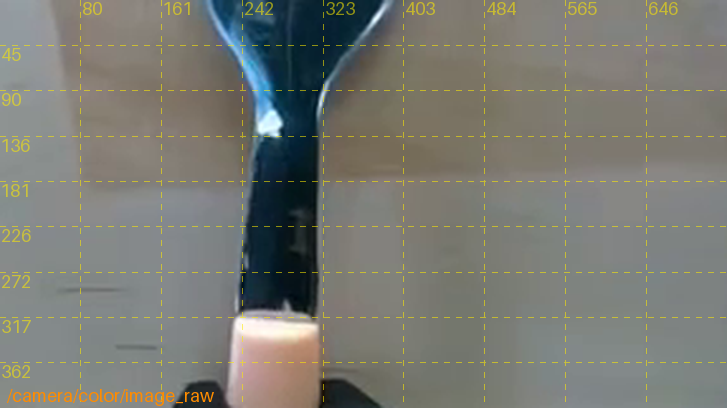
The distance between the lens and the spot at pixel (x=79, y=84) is 9 cm.
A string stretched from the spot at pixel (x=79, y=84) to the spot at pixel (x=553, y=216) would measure 6 cm.
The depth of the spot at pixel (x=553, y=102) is 9 cm.
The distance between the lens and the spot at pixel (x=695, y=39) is 9 cm.
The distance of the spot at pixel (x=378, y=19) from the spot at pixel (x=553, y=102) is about 2 cm.
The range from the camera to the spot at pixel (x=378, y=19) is 8 cm.
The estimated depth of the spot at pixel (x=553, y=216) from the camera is 10 cm.
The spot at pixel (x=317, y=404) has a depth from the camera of 10 cm.
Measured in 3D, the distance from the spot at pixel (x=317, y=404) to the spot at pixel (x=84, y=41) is 5 cm.
